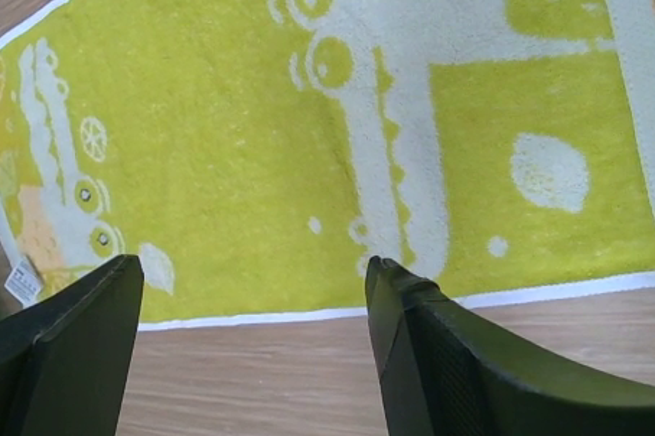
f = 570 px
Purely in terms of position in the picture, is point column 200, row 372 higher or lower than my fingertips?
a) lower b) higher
a)
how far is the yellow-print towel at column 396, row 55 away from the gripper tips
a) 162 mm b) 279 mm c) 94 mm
a)
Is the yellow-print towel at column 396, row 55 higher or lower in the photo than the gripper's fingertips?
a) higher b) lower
a)
